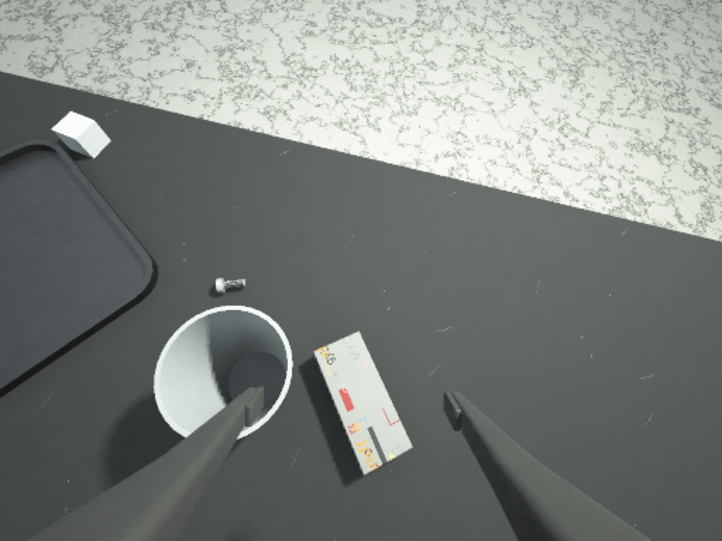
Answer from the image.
The photo places the block at pixel <82, 134> at a depth of 36.2 cm.
The photo places the cup at pixel <222, 367> at a depth of 28.5 cm.
The photo places the bolt at pixel <227, 285> at a depth of 33.1 cm.
The photo places pixel <330, 509> at a depth of 27.6 cm.
The photo places the box at pixel <361, 402> at a depth of 28.6 cm.
